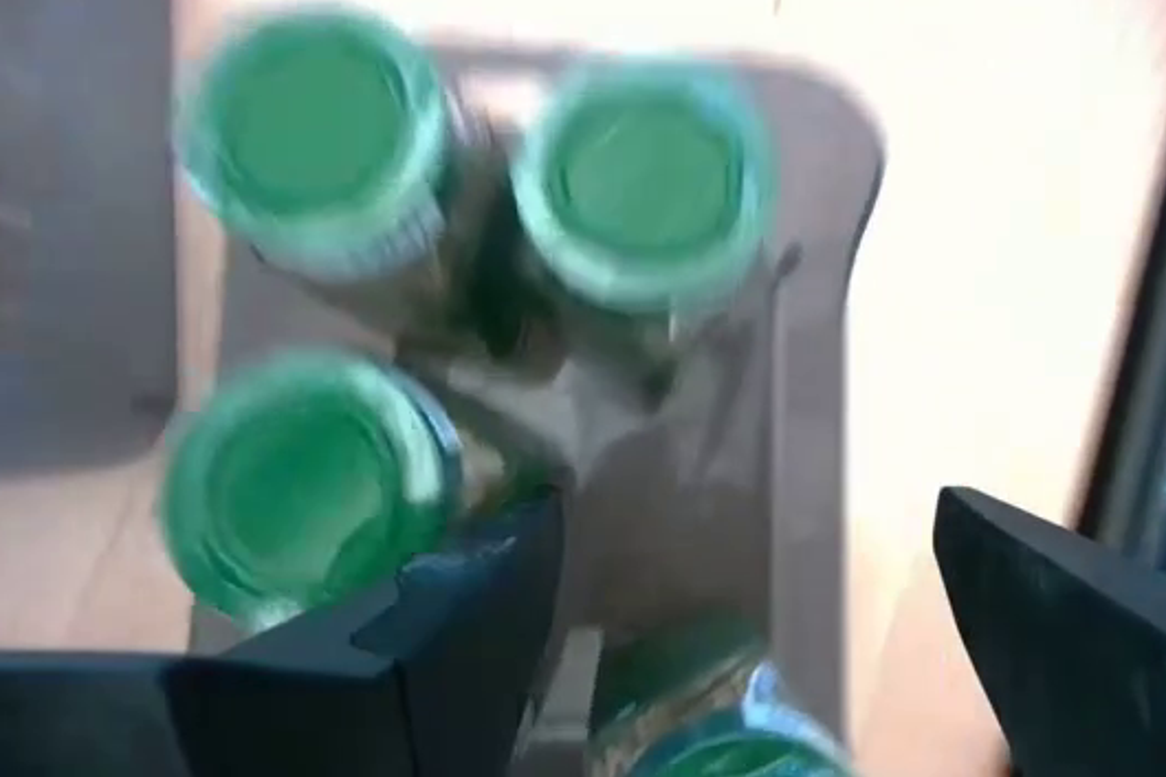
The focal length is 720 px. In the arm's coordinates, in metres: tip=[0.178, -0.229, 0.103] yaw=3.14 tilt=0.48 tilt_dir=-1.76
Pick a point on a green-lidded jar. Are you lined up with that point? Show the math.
Green-lidded jar: pixel (333, 469)
Spot straight below the gripper: (664, 498)
Offset right in the picture: about -0.060 m
Offset up in the picture: about 0.008 m
Picture right, in the arm's axes = (cos(yaw), sin(yaw)) = (cos(3.14), sin(3.14)) = (-1.000, 0.002)
Picture up, in the arm's axes = (-sin(yaw), cos(yaw)) = (-0.002, -1.000)
Move = offset right * picture right + offset up * picture up = -0.060 * (-1.000, 0.002) + 0.008 * (-0.002, -1.000) = (0.060, -0.008) m
New position = tip + move = (0.178, -0.229) + (0.060, -0.008) = (0.238, -0.237) m
Length of the move = sqrt(0.060^2 + (-0.008)^2) = 0.061 m
Lined up (within 0.02 m)? 0.061 >= 0.02, so no
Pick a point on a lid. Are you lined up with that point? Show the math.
Lid: pixel (645, 183)
Spot straight below the gripper: (664, 498)
Offset right in the picture: about -0.012 m
Offset up in the picture: about 0.054 m
Picture right, in the arm's axes = (cos(yaw), sin(yaw)) = (cos(3.14), sin(3.14)) = (-1.000, 0.002)
Picture up, in the arm's axes = (-sin(yaw), cos(yaw)) = (-0.002, -1.000)
Move = offset right * picture right + offset up * picture up = -0.012 * (-1.000, 0.002) + 0.054 * (-0.002, -1.000) = (0.012, -0.054) m
New position = tip + move = (0.178, -0.229) + (0.012, -0.054) = (0.190, -0.283) m
Length of the move = sqrt(0.012^2 + (-0.054)^2) = 0.055 m
Lined up (within 0.02 m)? 0.055 >= 0.02, so no
